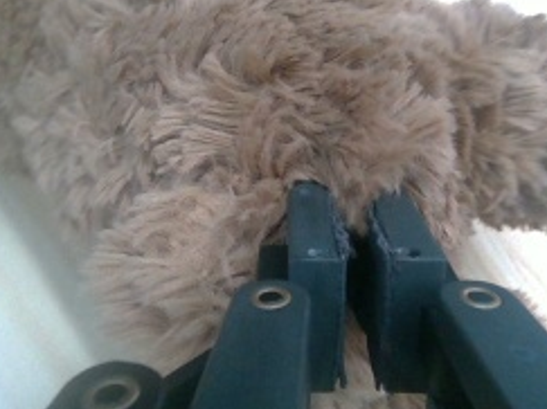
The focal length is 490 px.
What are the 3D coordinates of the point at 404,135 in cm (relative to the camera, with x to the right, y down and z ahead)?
(3.1, -1.6, 11.4)

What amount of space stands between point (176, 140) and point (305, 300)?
0.257 ft

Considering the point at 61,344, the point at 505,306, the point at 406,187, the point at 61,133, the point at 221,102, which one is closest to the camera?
the point at 505,306

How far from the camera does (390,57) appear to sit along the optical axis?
123mm

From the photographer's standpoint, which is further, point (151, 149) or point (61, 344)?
point (61, 344)

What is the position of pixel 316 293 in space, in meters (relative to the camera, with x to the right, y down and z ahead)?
(0.007, 0.015, 0.081)

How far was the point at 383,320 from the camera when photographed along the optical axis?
80mm

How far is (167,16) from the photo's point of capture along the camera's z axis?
0.490ft

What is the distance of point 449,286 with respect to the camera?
0.075 metres

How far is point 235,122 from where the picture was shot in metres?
0.130

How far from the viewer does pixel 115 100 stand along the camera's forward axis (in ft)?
0.519

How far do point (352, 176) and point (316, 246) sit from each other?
0.110ft

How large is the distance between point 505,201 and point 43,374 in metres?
0.202

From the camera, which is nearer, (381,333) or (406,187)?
(381,333)

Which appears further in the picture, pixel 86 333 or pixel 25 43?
pixel 86 333

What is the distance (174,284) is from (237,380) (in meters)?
0.070

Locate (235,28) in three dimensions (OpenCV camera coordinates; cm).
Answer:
(-1.1, -5.1, 14.1)

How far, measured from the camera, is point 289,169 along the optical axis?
121mm

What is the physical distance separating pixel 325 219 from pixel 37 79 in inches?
5.53

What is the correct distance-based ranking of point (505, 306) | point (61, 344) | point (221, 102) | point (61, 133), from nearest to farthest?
point (505, 306) < point (221, 102) < point (61, 133) < point (61, 344)

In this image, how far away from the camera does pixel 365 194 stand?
10.8 centimetres

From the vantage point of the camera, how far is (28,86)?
0.610ft
